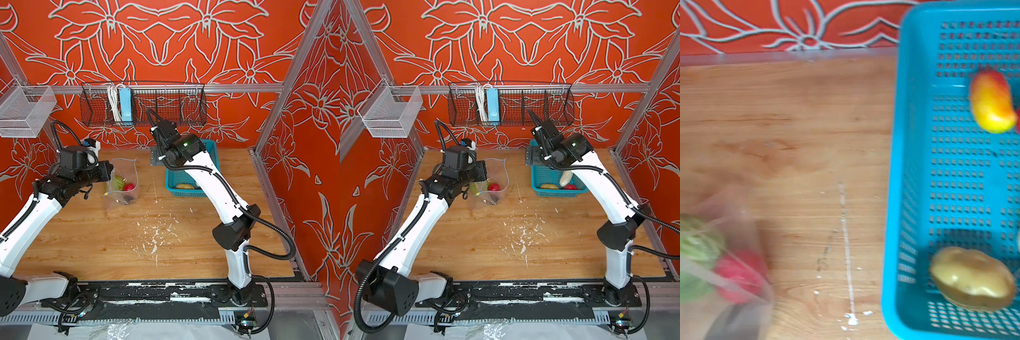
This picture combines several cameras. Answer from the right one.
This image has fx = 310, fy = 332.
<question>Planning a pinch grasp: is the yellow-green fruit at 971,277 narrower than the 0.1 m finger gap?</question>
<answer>yes</answer>
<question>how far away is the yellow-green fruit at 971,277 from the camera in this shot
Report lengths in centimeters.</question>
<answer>33.0</answer>
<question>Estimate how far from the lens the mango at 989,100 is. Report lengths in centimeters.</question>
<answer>39.2</answer>
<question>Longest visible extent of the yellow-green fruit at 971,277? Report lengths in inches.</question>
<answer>3.7</answer>
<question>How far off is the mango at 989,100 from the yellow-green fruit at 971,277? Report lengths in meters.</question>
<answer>0.210</answer>
